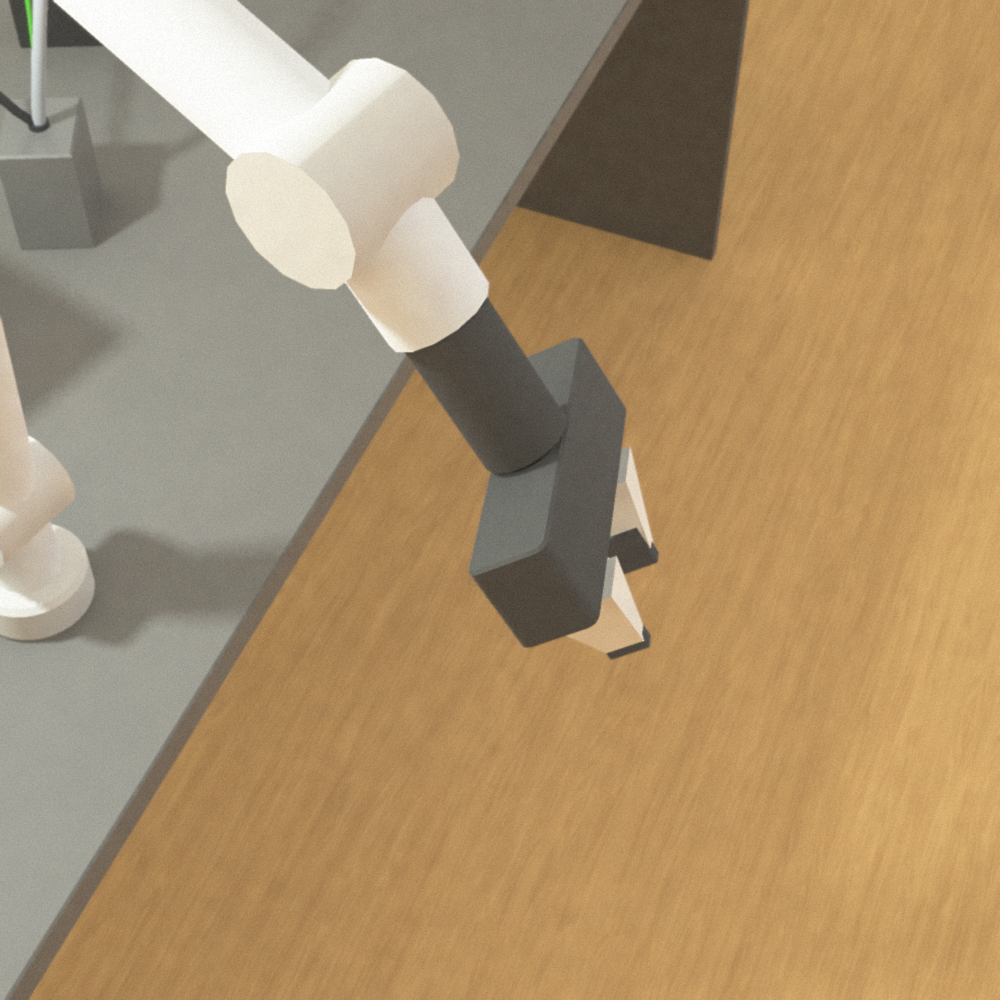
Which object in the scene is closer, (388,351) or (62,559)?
(62,559)

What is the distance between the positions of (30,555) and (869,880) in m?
1.075

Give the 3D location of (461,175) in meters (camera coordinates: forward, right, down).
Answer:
(1.507, -0.033, -0.280)

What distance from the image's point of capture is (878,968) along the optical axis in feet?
5.940

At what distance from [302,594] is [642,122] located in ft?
2.604

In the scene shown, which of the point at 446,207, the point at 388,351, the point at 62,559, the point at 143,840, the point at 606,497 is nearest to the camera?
the point at 606,497

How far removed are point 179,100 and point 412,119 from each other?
91 millimetres

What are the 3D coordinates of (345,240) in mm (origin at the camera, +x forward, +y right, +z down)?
(639, -57, -95)

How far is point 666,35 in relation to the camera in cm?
223.1

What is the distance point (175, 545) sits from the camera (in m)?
1.251

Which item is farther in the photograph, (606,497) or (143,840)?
(143,840)

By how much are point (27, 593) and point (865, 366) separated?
144.9 centimetres

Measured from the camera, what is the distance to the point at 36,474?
3.683ft

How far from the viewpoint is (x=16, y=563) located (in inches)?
45.46

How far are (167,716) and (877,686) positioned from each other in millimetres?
1095

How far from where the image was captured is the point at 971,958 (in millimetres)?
1818

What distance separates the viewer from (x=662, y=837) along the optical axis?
190.5 centimetres

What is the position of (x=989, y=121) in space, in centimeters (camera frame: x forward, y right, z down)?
(268.3, 75.3, -58.2)

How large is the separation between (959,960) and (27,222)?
1182 millimetres

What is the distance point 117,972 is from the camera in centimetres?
180.4

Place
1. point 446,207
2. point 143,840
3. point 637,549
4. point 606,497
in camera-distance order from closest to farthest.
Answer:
1. point 606,497
2. point 637,549
3. point 446,207
4. point 143,840

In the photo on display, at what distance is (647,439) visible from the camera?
227.0 centimetres

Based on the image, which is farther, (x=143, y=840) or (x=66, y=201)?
(x=143, y=840)
